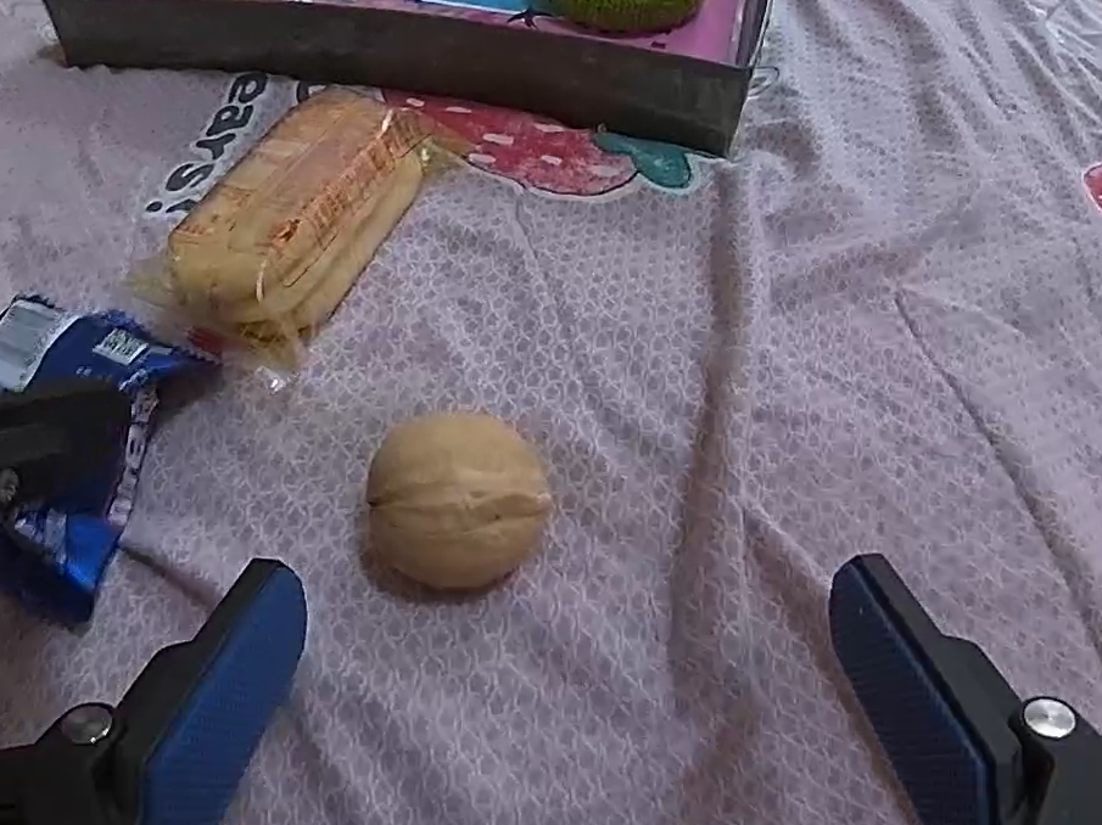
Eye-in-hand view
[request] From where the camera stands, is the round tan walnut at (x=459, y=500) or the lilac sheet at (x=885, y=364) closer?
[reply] round tan walnut
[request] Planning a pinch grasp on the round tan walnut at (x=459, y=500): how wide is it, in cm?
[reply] 3.5
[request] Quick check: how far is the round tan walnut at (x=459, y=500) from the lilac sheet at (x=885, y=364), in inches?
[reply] 4.6
